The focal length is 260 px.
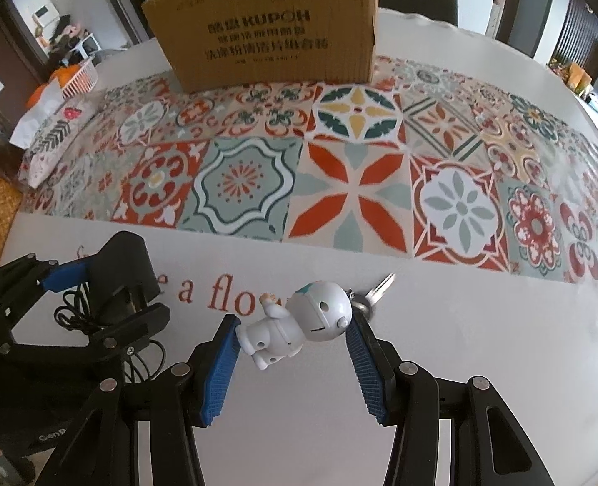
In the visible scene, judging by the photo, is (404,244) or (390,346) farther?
(404,244)

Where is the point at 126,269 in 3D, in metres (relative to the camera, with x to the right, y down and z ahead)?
(-0.099, 0.014, 0.123)

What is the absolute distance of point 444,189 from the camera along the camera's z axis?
18.2cm

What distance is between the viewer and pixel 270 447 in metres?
0.127

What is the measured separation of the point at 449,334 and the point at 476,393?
99 mm

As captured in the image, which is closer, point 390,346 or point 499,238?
point 390,346

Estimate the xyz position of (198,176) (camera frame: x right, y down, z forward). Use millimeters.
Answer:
(-89, -60, 212)

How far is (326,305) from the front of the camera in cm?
9.9

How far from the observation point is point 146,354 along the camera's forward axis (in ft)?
0.512

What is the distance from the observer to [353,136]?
0.690ft

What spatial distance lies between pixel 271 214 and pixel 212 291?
7.0 cm

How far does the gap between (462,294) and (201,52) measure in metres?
0.335

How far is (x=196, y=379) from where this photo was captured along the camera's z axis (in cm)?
6.8

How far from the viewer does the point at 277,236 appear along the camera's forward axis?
0.181m

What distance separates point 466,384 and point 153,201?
25.6cm

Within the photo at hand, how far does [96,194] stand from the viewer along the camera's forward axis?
22.9 centimetres

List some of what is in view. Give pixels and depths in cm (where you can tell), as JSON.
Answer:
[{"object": "white robot figurine keychain", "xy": [301, 321], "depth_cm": 10.0}, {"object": "floral pouch", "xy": [51, 142]}, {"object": "patterned tile cloth", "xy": [351, 184], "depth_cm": 19.1}, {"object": "white basket", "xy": [81, 77]}]

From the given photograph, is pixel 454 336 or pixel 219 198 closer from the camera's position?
pixel 454 336
